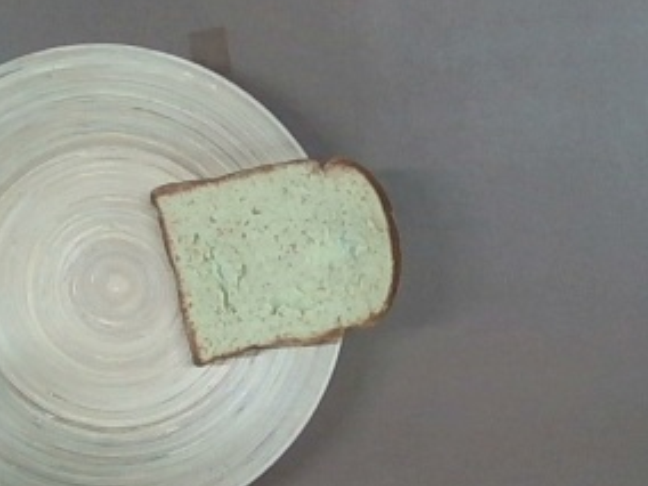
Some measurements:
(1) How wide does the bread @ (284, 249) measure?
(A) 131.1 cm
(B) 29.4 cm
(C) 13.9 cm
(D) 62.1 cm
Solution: C
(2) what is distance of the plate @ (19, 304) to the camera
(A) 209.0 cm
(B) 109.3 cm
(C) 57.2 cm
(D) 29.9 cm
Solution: C
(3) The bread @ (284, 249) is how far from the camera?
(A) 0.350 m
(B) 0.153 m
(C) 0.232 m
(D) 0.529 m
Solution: D
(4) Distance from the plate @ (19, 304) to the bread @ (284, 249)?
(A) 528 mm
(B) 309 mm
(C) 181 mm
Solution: C
